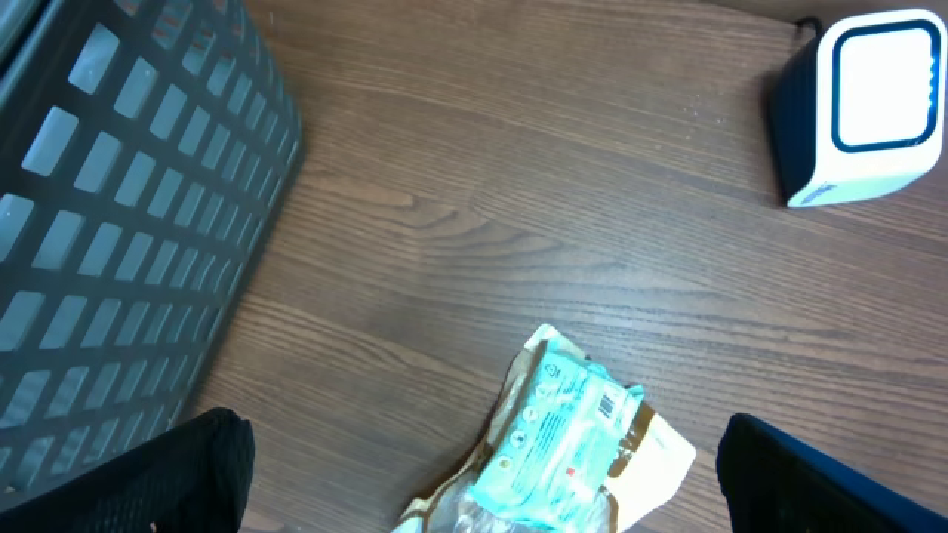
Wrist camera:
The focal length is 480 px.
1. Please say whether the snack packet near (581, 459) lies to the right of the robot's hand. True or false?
true
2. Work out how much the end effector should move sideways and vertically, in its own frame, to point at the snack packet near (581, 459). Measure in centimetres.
Shift 7.3 centimetres to the right and 19.3 centimetres down.
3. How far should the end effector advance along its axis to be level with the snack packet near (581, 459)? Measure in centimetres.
Something like 16.9 centimetres.
